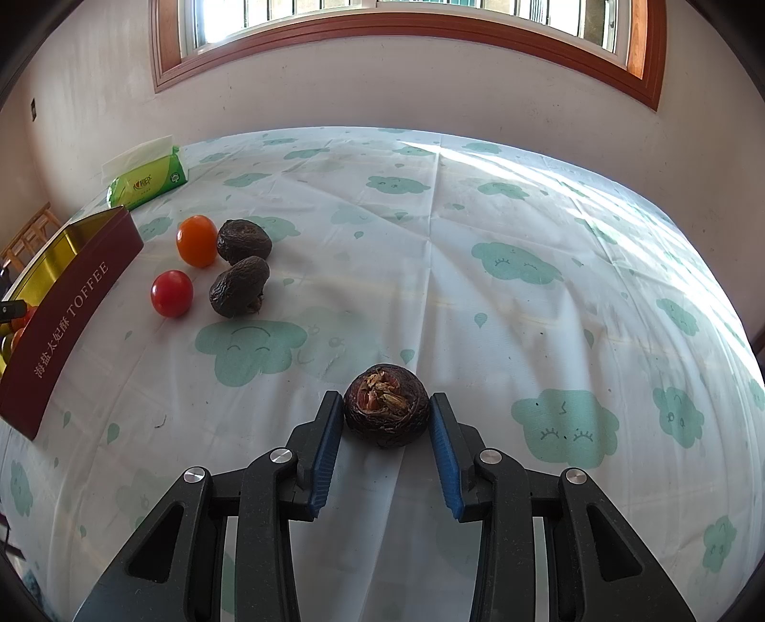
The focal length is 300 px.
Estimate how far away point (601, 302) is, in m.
0.175
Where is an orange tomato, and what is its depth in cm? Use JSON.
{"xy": [195, 240], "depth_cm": 17.2}
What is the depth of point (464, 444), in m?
0.082
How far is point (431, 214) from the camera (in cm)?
23.6
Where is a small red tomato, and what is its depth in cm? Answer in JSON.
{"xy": [171, 288], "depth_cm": 14.6}
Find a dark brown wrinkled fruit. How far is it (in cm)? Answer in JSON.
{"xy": [386, 406], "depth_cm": 10.7}
